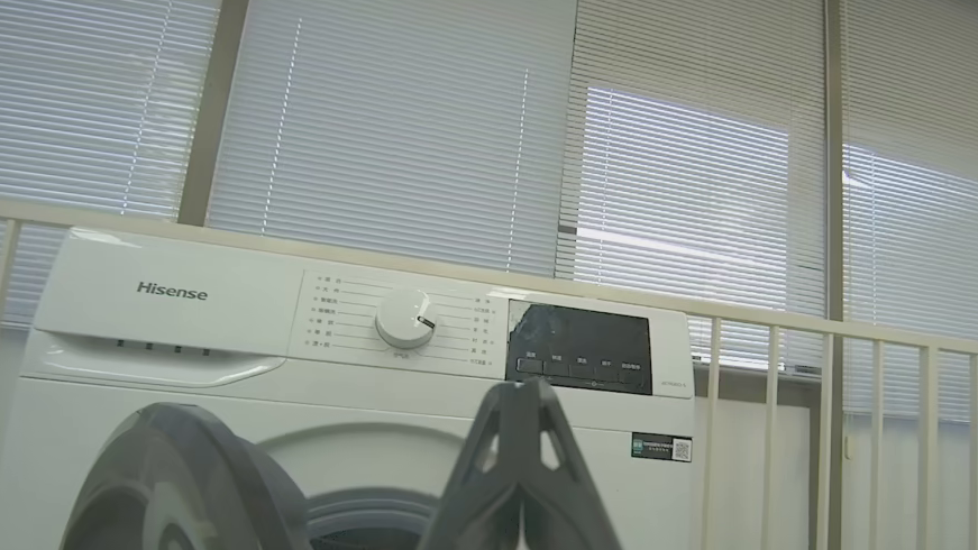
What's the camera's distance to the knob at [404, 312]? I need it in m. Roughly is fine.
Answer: 0.48 m.
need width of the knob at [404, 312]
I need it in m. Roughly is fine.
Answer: 0.05 m.
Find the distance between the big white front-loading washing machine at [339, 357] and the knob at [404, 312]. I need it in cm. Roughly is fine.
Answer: 7 cm.
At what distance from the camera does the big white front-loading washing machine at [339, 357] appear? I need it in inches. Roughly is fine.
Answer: 18 in.
